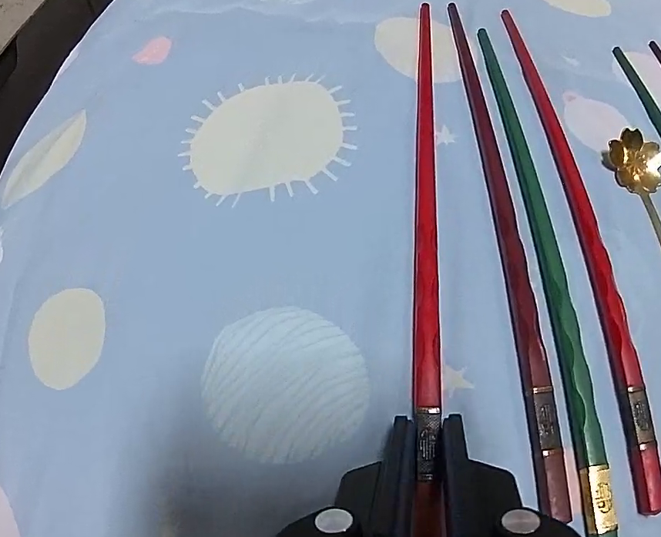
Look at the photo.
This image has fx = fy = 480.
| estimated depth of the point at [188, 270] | 151 mm |
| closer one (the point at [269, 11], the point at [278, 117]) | the point at [278, 117] |
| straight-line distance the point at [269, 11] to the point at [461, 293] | 178 mm |
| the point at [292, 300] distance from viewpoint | 143 mm |
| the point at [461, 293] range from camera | 139 mm |
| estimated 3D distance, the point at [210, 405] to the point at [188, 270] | 45 mm |
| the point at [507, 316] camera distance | 135 mm |
